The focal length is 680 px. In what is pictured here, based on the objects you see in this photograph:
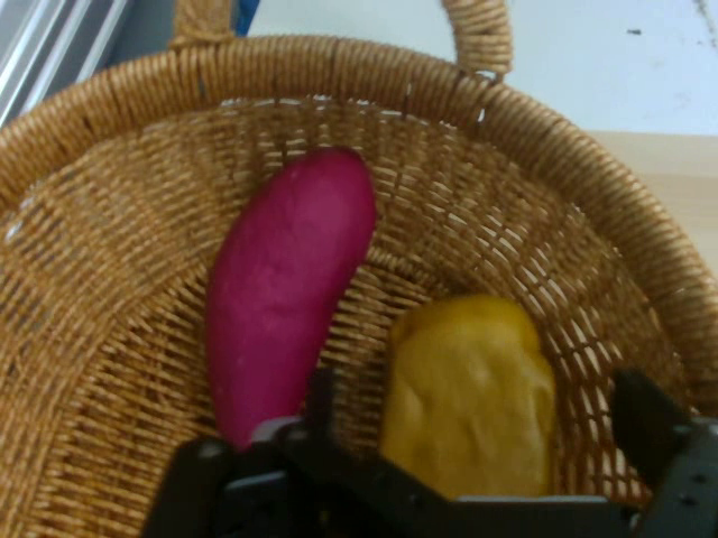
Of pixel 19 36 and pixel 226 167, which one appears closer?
pixel 226 167

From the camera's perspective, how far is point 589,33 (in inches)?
12.70

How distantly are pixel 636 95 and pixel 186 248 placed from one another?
0.21 meters

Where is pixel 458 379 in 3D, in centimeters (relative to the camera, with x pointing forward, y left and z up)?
(20.6, -3.0, -3.4)

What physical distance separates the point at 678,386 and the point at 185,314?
0.570ft

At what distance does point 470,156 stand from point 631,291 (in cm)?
6.5

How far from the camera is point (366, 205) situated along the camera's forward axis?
232 mm

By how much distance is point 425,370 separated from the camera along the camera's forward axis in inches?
8.21

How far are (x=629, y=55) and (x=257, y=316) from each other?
0.22 m

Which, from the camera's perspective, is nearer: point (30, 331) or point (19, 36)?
point (30, 331)

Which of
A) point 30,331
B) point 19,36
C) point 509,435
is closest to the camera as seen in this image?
point 509,435

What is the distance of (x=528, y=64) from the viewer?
0.32 metres

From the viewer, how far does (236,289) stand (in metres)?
0.22

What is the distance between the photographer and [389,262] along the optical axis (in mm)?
259

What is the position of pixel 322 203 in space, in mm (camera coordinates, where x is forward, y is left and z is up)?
(221, 12, 21)

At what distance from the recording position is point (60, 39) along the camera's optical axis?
16.02 inches

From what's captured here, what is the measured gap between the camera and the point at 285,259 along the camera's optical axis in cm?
21.9

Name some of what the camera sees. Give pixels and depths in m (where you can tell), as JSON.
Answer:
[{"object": "lumpy yellow vegetable", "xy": [476, 388], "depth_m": 0.204}, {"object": "basket wall", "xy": [101, 371]}, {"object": "purple sweet potato", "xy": [286, 287], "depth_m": 0.218}]
